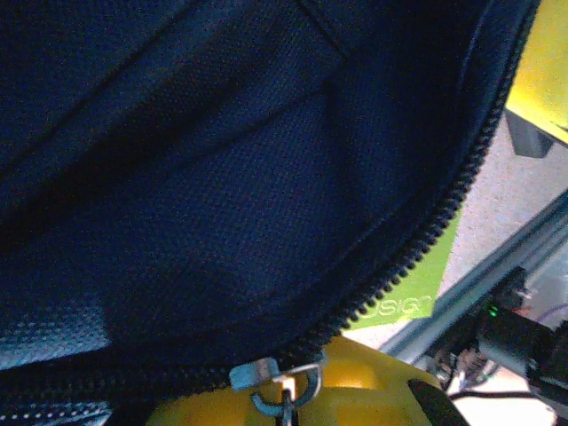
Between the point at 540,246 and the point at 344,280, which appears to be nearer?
the point at 344,280

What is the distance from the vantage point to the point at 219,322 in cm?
8.2

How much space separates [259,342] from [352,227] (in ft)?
0.13

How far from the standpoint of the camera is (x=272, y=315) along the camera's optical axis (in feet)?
0.27

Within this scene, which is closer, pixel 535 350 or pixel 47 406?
pixel 47 406

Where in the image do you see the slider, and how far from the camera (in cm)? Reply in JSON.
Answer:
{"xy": [253, 373], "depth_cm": 6.6}

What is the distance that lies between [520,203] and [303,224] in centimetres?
42.5

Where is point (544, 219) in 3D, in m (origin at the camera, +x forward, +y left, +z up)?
(0.475, -0.362, -0.010)

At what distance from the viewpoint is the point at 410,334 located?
13.56 inches

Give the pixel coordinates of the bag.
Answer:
(222,177)

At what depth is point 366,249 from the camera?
0.09m

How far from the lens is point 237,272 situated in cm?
8.8

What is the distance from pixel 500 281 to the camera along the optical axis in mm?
436

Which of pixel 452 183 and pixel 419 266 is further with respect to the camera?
pixel 419 266

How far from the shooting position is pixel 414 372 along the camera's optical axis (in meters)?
0.07

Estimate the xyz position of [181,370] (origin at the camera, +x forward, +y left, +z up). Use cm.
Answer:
(6.5, 1.9, -3.0)

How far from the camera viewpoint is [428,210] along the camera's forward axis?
88 mm

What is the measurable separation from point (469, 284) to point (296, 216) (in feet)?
1.20

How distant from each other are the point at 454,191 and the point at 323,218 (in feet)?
0.12
